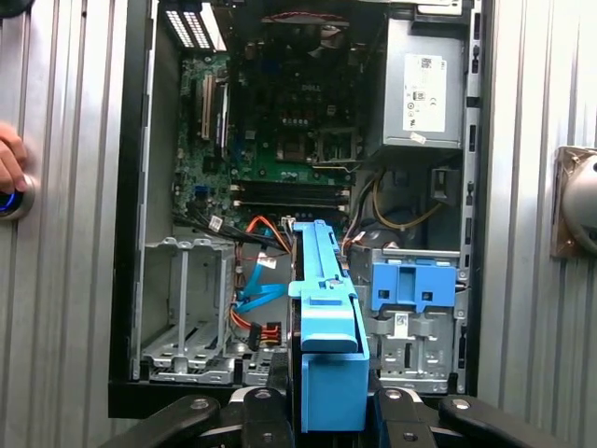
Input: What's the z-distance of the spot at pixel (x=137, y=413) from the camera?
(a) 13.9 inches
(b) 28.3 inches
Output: (a)
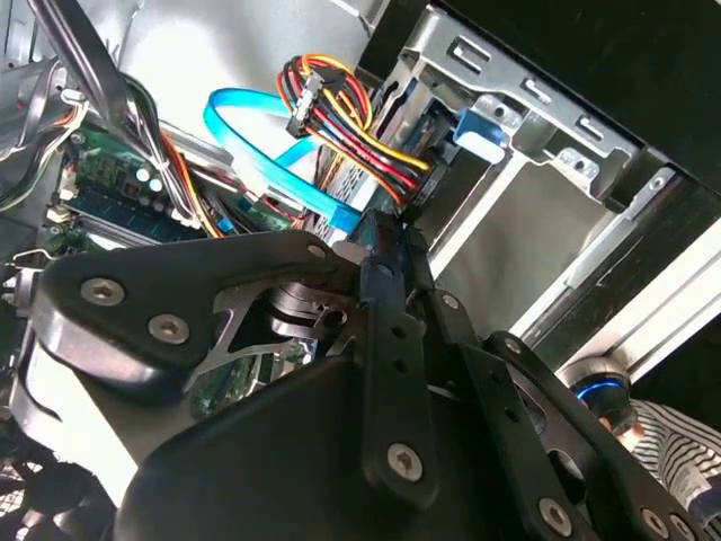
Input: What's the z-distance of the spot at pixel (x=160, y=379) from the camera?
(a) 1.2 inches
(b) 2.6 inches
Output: (b)
